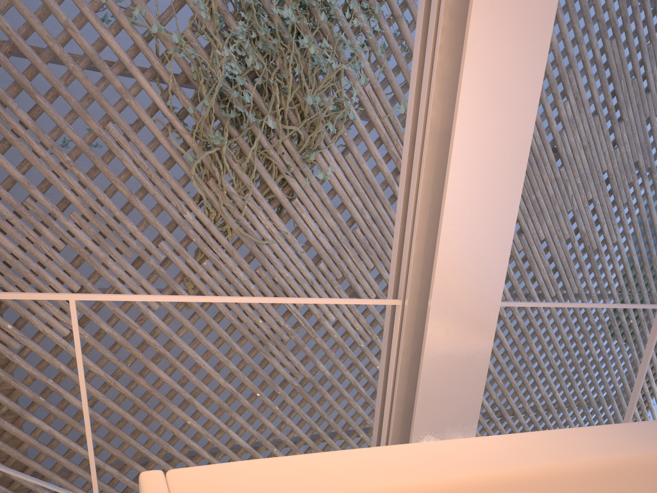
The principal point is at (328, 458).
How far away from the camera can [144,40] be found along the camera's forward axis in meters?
1.83

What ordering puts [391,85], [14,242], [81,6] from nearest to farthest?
[81,6], [391,85], [14,242]

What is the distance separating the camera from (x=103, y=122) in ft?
6.27

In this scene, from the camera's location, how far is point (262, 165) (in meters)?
2.17

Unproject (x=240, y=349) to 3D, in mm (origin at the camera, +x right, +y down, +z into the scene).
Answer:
(-403, -503, 2430)

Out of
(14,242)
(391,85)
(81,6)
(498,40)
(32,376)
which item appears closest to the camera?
(498,40)

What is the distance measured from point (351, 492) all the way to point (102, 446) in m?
2.02

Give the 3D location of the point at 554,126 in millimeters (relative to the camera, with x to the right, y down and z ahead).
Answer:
(1188, -1747, 2773)

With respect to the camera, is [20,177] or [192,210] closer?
[20,177]

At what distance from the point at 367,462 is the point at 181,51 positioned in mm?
2053

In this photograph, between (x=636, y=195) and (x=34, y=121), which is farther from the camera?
(x=636, y=195)

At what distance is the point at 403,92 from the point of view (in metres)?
2.39

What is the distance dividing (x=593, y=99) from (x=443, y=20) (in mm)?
2701

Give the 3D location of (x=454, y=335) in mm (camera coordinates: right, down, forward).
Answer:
(228, -223, 955)

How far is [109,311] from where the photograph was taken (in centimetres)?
344

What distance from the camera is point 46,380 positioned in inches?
82.4

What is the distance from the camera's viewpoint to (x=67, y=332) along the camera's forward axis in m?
2.06

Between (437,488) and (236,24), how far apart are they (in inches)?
85.3

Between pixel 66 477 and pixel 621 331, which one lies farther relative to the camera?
pixel 621 331

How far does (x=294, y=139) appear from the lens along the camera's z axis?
2.21 m

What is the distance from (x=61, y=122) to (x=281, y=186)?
867 millimetres

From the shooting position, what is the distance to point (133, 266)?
209cm

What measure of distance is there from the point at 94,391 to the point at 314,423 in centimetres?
107
